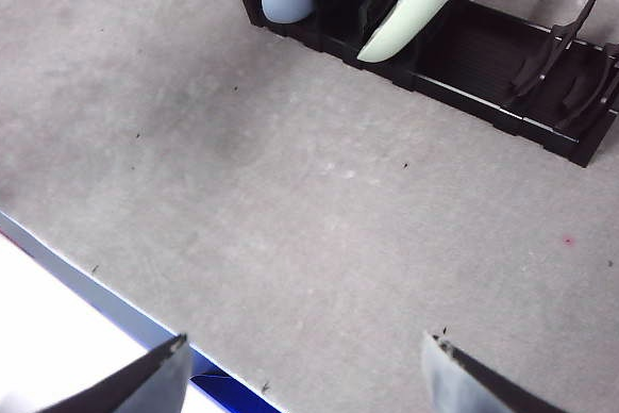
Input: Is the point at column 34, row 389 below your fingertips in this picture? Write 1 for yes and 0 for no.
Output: 1.
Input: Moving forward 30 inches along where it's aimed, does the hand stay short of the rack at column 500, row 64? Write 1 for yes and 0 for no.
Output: 0
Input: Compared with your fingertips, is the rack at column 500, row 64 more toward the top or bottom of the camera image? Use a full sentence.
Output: The rack at column 500, row 64 is closer to the top edge than the fingertips.
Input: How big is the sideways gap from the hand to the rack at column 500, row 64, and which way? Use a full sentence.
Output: For the fingers to line up with the rack at column 500, row 64, the hand should shift 18.5 centimeters right.
